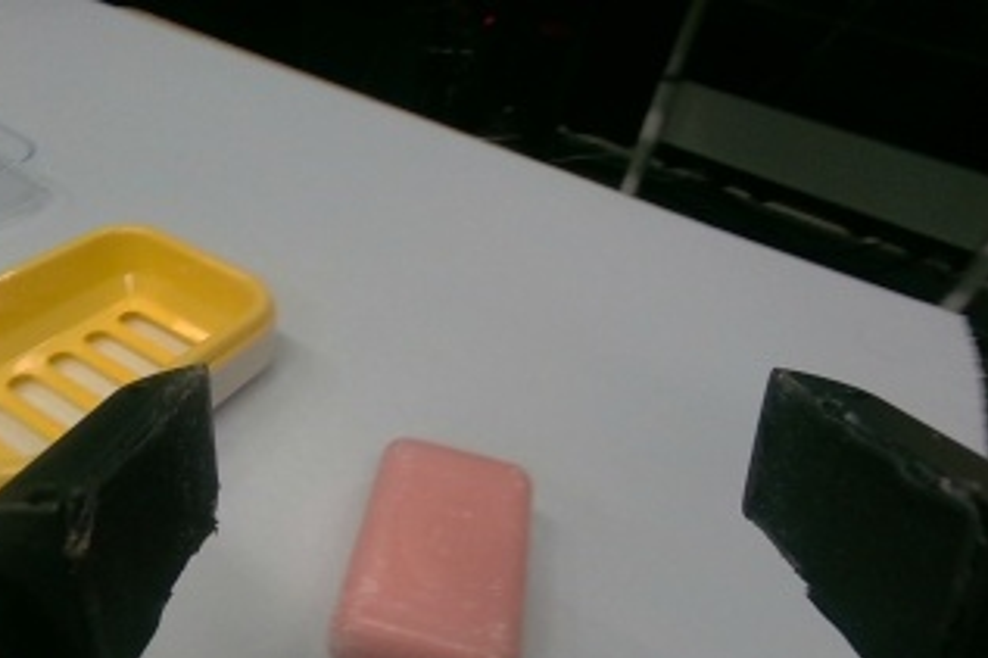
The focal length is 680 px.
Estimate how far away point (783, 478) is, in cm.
8.6
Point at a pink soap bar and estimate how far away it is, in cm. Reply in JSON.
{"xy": [431, 609], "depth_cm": 18.4}
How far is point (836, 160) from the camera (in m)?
1.50
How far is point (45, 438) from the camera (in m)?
0.23
